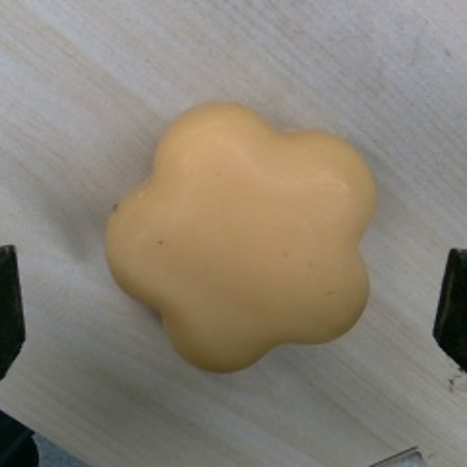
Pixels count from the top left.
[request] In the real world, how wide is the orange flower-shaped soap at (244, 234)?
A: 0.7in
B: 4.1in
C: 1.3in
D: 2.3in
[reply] D
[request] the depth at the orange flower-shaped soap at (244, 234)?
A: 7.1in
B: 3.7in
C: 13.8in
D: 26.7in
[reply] B
